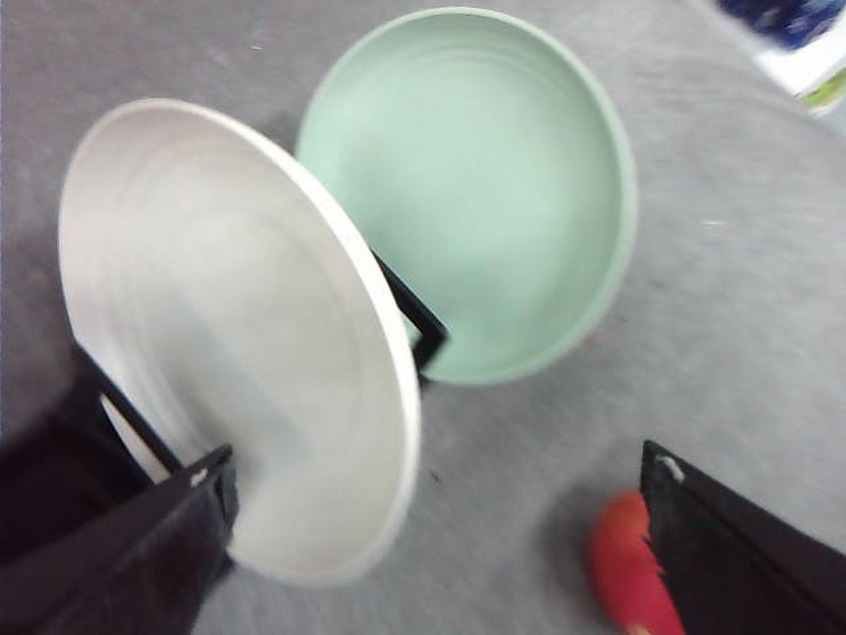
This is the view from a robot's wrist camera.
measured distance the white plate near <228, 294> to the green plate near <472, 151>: 16.4cm
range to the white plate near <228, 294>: 27.6cm
